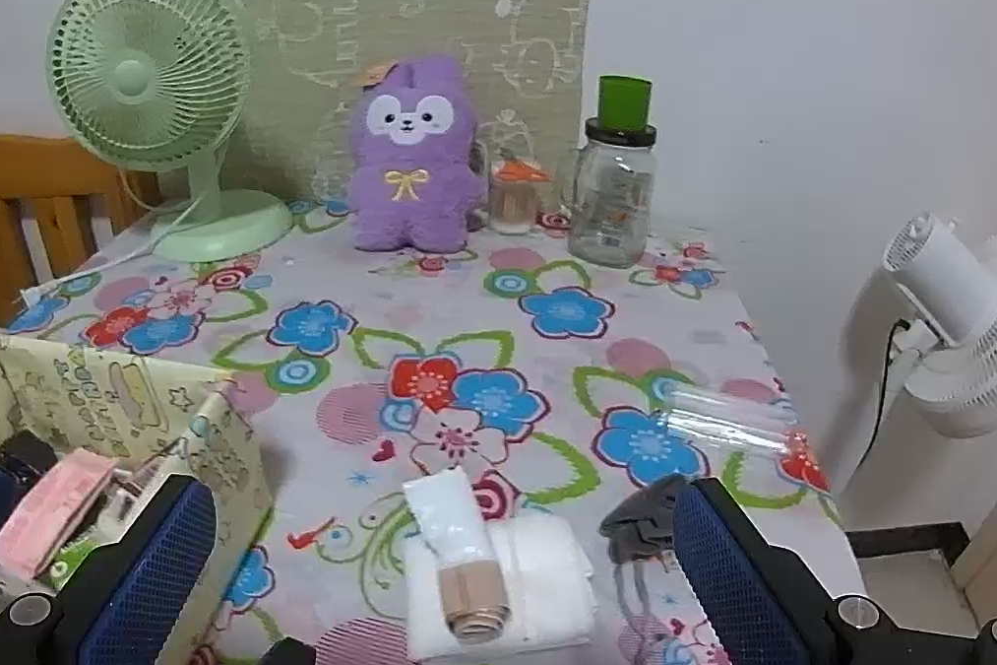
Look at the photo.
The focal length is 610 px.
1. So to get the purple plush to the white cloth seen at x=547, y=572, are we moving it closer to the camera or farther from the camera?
closer
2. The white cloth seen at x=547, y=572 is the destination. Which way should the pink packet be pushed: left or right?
right
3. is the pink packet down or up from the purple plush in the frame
down
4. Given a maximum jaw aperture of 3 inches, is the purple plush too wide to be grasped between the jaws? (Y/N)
Y
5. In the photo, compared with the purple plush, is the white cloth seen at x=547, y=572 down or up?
down
